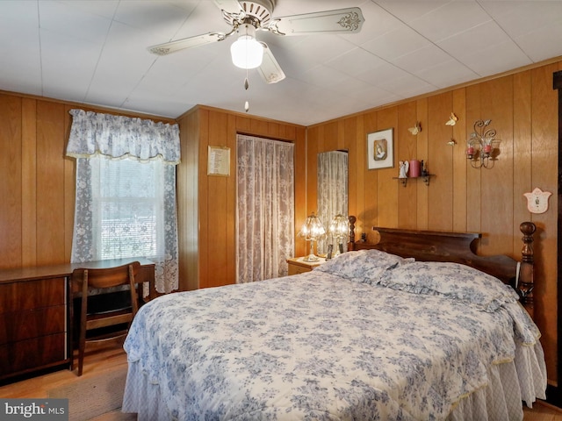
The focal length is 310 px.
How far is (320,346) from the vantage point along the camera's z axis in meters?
1.40

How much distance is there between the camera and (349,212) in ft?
11.5

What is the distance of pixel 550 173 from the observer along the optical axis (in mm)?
2141

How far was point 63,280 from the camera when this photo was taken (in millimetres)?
2541

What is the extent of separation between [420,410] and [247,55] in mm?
1695

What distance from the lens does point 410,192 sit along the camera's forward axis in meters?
2.94

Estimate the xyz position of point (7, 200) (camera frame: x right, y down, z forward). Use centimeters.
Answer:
(-245, -9, 277)

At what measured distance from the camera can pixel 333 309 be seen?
1.91 metres

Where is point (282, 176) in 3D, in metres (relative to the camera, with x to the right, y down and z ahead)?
(0.02, -0.43, 3.88)

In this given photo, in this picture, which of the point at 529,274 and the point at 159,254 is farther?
the point at 159,254

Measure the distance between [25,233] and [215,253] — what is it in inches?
68.5

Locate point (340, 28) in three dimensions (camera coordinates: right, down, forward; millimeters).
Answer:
(266, -818, 1385)

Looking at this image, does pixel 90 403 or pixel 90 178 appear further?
pixel 90 178

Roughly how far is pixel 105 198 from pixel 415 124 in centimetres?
318

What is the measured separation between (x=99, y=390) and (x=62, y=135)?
235 cm

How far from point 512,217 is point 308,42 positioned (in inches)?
76.7

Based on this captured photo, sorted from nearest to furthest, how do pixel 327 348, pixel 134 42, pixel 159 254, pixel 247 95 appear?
pixel 327 348 → pixel 134 42 → pixel 247 95 → pixel 159 254

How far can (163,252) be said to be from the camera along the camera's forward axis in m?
3.51

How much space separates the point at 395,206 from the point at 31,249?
349 cm

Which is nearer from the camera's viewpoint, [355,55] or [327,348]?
[327,348]

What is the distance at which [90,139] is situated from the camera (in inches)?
121

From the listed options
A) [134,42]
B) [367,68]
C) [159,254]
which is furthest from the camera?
[159,254]

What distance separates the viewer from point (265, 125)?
3.71m
